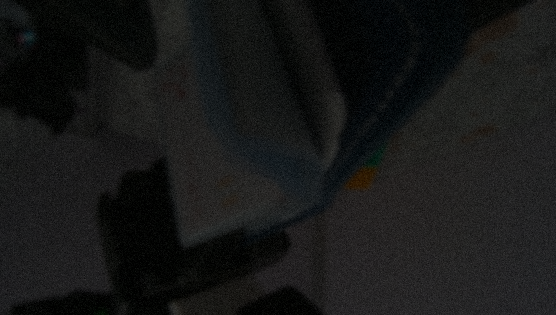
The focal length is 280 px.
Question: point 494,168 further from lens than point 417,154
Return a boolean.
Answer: false

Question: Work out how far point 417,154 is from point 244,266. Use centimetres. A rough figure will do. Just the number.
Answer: 64

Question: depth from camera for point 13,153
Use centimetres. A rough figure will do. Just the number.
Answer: 37

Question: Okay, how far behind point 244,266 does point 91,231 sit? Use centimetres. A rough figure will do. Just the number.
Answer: 51

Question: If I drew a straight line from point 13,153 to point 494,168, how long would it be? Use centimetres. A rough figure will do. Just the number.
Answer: 81

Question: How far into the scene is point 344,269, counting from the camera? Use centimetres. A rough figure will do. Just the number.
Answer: 83

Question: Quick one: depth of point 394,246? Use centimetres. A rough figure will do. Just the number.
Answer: 71

